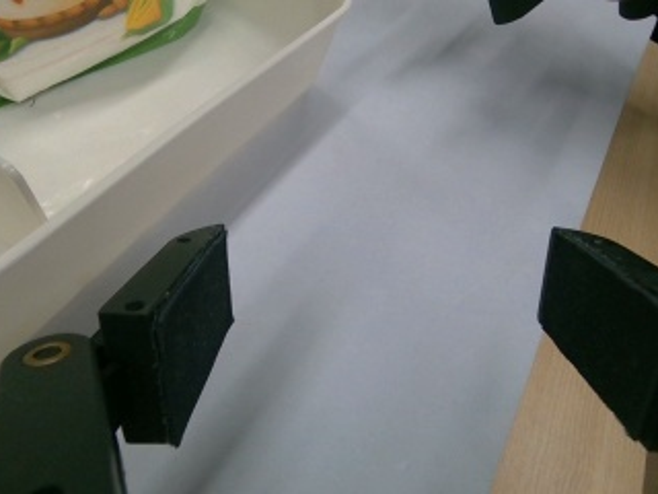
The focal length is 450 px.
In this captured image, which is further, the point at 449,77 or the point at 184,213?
the point at 449,77

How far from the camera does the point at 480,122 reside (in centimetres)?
25.9

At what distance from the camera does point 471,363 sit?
178 mm

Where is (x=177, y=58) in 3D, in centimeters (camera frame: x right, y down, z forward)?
(-7.3, -9.2, 21.9)

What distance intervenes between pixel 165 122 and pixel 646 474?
0.254 m

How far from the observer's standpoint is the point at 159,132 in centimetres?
19.4

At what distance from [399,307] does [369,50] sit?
0.165 m

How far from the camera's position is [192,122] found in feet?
0.440

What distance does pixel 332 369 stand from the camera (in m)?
0.162

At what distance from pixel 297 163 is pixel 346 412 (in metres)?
0.111

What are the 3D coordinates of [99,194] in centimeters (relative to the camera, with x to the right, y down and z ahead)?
(-5.8, -1.3, 11.4)

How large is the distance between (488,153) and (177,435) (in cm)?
22.3

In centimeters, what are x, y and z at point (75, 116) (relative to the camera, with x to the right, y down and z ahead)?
(-10.5, -5.4, 18.7)

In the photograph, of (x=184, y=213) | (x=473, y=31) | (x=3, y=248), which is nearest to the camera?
(x=3, y=248)

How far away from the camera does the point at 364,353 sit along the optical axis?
0.553 feet

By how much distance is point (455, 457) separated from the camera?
0.157 meters

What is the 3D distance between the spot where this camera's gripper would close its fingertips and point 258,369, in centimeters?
7.1

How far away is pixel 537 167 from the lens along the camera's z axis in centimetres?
25.4

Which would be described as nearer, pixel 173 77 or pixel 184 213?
pixel 184 213

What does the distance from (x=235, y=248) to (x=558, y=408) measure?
14.7cm

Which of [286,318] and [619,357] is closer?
[619,357]

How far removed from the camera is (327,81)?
242mm

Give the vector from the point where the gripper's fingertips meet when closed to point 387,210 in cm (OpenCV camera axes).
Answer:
(1.4, -1.9, 9.6)

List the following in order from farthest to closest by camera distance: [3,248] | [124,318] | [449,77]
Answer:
[449,77]
[3,248]
[124,318]

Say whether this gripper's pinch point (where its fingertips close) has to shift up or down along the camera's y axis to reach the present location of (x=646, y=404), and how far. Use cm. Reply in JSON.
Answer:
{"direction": "down", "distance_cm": 2.3}

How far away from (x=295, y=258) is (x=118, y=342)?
0.371 feet

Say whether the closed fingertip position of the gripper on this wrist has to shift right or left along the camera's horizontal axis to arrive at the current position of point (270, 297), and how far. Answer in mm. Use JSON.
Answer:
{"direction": "left", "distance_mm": 35}
